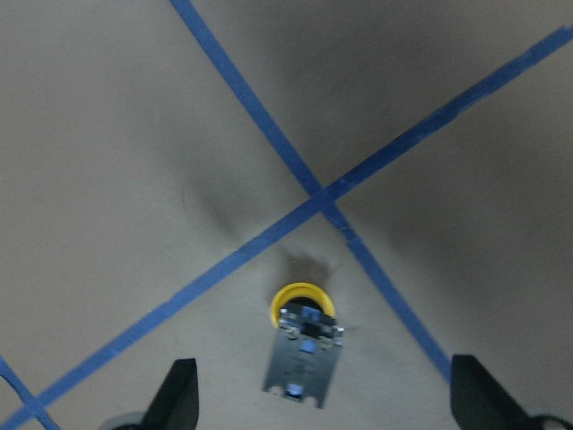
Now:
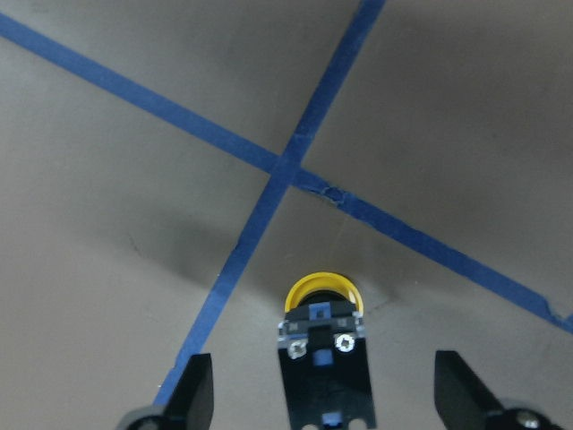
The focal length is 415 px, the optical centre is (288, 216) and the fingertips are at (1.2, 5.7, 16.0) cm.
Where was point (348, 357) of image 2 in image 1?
[325, 354]
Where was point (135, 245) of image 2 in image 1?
[184, 197]
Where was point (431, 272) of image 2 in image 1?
[389, 323]
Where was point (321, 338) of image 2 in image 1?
[310, 333]
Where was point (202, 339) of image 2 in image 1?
[199, 291]
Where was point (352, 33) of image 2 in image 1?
[416, 130]
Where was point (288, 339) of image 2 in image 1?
[287, 323]
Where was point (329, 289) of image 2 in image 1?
[314, 300]
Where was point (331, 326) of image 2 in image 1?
[320, 328]
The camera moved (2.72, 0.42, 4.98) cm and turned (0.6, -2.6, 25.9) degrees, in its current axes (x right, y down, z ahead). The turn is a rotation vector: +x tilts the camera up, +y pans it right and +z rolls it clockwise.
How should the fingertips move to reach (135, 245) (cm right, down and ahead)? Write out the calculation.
In image 1: (184, 197)
Lens distortion: small
With the camera's turn undone = (184, 197) rotated by (-0.6, 2.6, -25.9) degrees = (206, 244)
Parallax in x = 206 - 135 = 71 px
Pixels from centre = 206 - 288 = -82 px
Depth = (focal length * move right - pixels from centre * move ahead) / parallax = (415 * 2.72 - (-82) * 4.98) / 71 = (1128.8 - (-408.36)) / 71 = 1537.16 / 71 = 21.7 cm
Right of the camera = (x - centre x) * depth / focal length = (135 - 288) * 21.7 / 415 = -8.0 cm
Down from the camera = (y - centre y) * depth / focal length = (245 - 216) * 21.7 / 415 = 1.5 cm
Offset = (right, down, depth) - fingertips = (-8.0, 1.5, 21.7) - (1.2, 5.7, 16.0) = (-9.2, -4.2, 5.7) cm
If I closed now, would that point be between the fingertips? no
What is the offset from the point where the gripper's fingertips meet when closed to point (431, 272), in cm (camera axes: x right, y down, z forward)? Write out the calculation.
In image 1: (389, 323)
Lens distortion: small
With the camera's turn undone = (389, 323) rotated by (-0.6, 2.6, -25.9) degrees = (447, 269)
Parallax in x = 447 - 431 = 16 px
Pixels from centre = 447 - 288 = 159 px
Depth = (focal length * move right - pixels from centre * move ahead) / parallax = (415 * 2.72 - 159 * 4.98) / 16 = (1128.8 - 791.82) / 16 = 336.98 / 16 = 21.1 cm
Right of the camera = (x - centre x) * depth / focal length = (431 - 288) * 21.1 / 415 = 7.3 cm
Down from the camera = (y - centre y) * depth / focal length = (272 - 216) * 21.1 / 415 = 2.8 cm
Offset = (right, down, depth) - fingertips = (7.3, 2.8, 21.1) - (1.2, 5.7, 16.0) = (6.1, -2.9, 5.1) cm
If I closed now, would that point be between the fingertips? no
